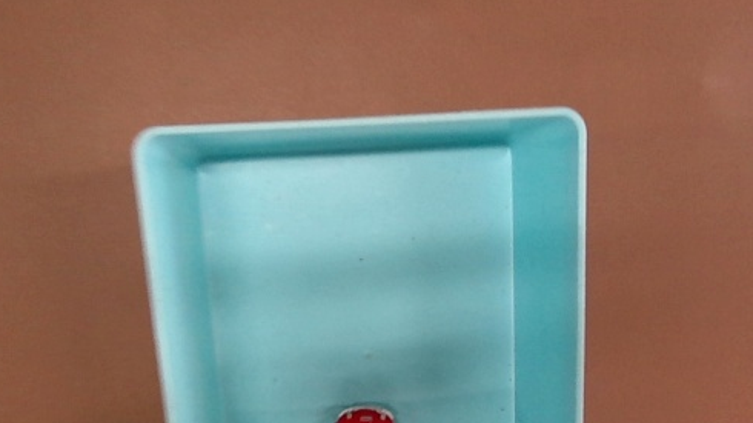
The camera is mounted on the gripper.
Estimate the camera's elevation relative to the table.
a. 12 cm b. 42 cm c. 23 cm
b. 42 cm

